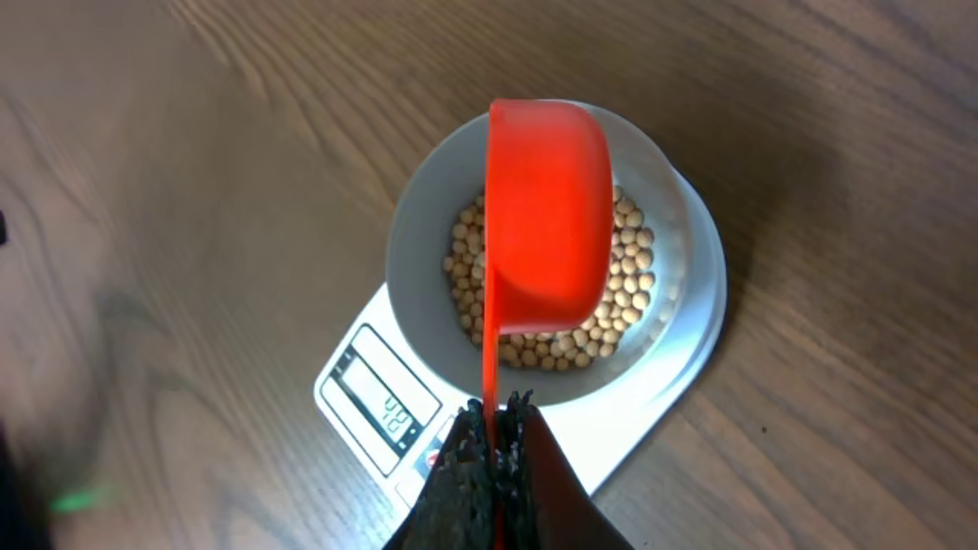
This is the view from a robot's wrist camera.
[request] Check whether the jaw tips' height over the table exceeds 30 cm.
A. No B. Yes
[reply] A
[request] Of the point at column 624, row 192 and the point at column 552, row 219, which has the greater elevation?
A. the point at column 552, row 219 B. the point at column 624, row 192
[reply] A
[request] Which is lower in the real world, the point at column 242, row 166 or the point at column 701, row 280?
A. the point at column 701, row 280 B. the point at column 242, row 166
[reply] B
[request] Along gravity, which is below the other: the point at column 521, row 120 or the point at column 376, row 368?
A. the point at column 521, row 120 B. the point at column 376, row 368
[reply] B
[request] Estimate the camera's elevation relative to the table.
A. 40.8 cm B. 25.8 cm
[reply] B
